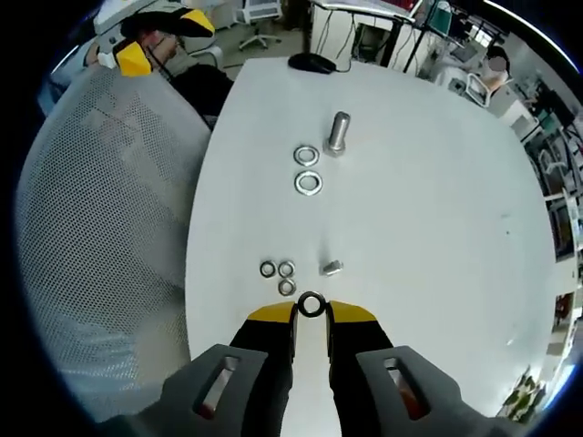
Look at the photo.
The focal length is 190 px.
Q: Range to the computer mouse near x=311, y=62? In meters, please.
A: Around 0.322 m.
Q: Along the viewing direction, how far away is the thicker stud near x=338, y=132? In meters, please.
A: Around 0.220 m.
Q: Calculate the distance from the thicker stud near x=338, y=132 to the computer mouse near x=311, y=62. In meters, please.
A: Around 0.257 m.
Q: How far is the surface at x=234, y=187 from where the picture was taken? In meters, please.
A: Around 0.237 m.
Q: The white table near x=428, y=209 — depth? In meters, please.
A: Around 0.239 m.
